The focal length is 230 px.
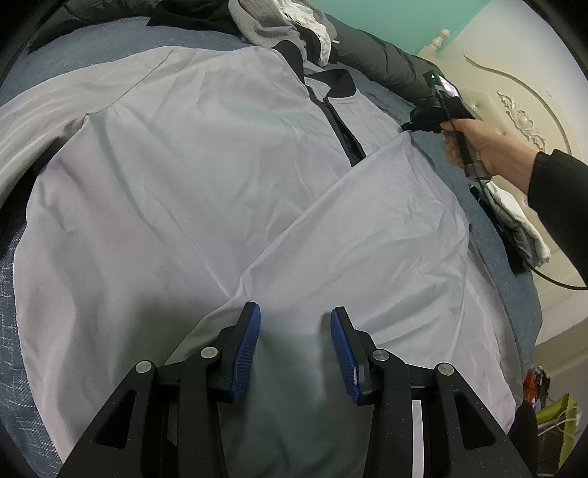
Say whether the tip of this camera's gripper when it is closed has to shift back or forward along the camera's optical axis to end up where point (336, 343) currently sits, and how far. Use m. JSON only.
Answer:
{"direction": "back", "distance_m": 0.029}

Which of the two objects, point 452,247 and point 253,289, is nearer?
point 253,289

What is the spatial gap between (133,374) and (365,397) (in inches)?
3.15

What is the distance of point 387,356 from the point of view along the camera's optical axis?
74mm

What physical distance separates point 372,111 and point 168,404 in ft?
1.436

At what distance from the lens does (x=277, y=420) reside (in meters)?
0.090

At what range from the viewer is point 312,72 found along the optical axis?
0.362 m

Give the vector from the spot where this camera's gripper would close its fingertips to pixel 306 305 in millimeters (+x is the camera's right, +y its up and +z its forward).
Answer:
(6, 4, -3)

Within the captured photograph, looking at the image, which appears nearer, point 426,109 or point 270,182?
point 270,182

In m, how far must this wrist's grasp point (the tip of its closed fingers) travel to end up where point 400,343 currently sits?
0.077

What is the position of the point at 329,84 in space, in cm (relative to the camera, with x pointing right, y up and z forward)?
(5.8, 28.1, 30.8)

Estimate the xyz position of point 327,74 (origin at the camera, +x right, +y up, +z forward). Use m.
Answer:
(0.058, 0.313, 0.313)

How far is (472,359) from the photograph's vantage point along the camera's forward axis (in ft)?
0.534

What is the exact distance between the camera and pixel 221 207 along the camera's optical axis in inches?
4.96

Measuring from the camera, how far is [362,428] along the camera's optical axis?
101mm

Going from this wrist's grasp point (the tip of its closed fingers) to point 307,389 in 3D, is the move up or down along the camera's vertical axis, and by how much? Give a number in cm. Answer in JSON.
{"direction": "down", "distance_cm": 3.8}

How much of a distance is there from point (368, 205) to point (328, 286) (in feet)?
0.301

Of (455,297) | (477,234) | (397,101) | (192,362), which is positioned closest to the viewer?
(192,362)

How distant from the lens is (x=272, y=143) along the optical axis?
0.160 metres

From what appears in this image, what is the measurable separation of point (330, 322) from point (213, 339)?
66 millimetres

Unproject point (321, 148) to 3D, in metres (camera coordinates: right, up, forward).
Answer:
(0.023, 0.093, 0.192)

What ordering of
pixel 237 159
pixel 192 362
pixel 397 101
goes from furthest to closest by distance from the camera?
pixel 397 101 > pixel 237 159 > pixel 192 362

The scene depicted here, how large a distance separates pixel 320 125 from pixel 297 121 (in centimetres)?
3.3

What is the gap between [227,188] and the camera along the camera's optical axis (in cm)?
13.1

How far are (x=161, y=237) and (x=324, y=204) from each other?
114mm

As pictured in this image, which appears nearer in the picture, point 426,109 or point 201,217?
point 201,217

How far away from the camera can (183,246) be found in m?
0.106
